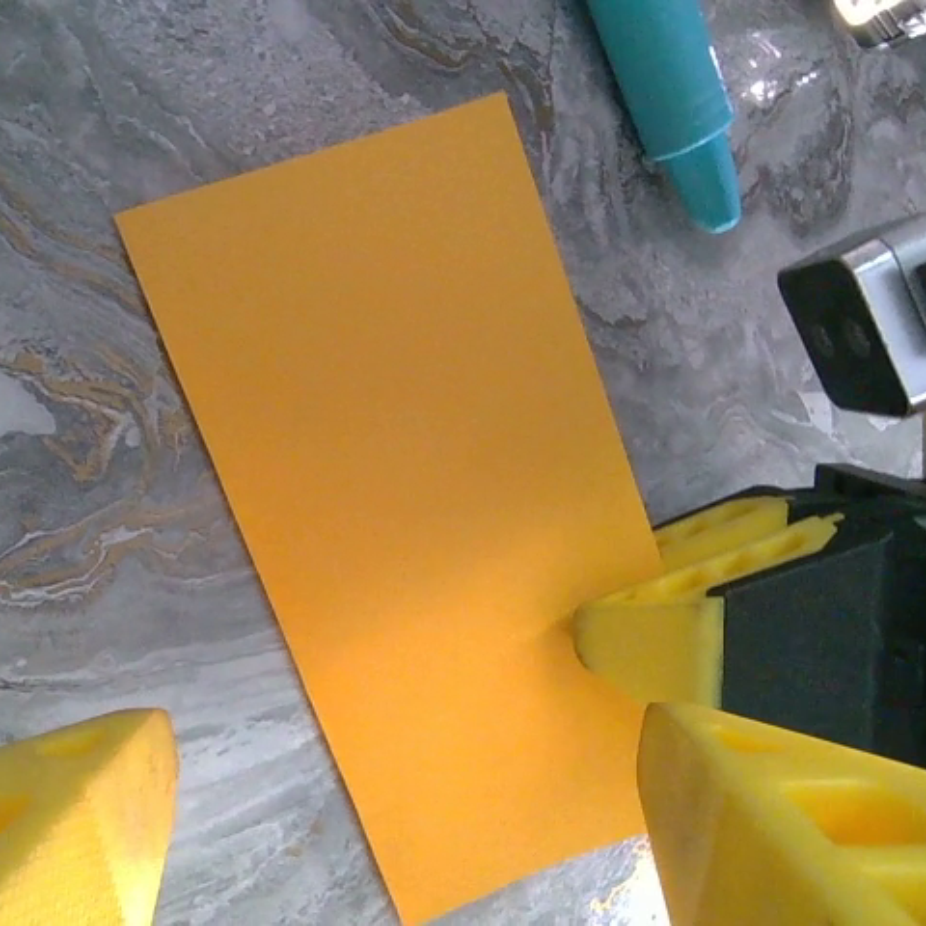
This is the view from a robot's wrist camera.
**how wide the paper at <365, 307> is (millimeters)?**
My estimate is 99 millimetres.

**Next: overall length of the paper at <365, 307>. (in millimeters)**
Looks like 201 millimetres.

**What's the depth to the paper at <365, 307> (millimeters)?**
Roughly 186 millimetres from the viewpoint.

